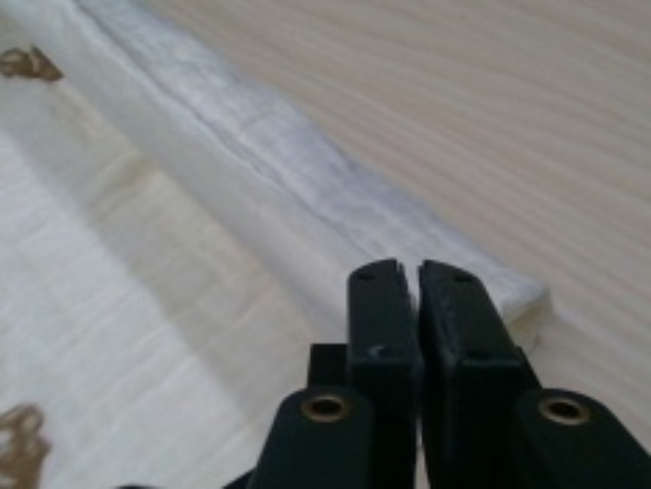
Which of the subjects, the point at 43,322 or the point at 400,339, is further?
the point at 43,322

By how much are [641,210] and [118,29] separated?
0.627ft

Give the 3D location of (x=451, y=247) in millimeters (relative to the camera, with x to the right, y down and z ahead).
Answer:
(35, 1, 168)

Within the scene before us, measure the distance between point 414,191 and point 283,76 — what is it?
0.08 meters

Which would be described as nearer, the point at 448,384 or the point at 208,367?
the point at 448,384

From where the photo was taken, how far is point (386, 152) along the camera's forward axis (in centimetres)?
22.7

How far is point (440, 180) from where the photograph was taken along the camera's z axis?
0.22 metres

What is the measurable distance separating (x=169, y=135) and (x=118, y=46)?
0.04m

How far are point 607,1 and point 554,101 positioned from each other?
0.08 metres

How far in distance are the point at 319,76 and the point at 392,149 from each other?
0.05 metres

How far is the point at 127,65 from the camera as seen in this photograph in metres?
0.21

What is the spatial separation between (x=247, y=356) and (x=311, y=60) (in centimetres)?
14.1

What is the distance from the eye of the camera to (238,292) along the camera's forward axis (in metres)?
0.19

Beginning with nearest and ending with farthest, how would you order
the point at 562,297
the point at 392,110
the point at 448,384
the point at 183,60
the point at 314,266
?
the point at 448,384 → the point at 314,266 → the point at 562,297 → the point at 183,60 → the point at 392,110

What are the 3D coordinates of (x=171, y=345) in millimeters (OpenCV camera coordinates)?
(-46, 30, 182)

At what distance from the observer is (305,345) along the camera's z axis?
17.9 centimetres

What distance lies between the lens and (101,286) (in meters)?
0.20

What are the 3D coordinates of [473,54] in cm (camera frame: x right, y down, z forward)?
(6.4, -8.1, 26.0)

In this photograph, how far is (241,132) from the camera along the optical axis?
0.20 meters

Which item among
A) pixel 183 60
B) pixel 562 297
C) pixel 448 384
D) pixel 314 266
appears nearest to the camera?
pixel 448 384

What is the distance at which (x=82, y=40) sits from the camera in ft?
0.71

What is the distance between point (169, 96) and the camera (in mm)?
203

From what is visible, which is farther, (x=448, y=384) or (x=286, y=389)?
(x=286, y=389)
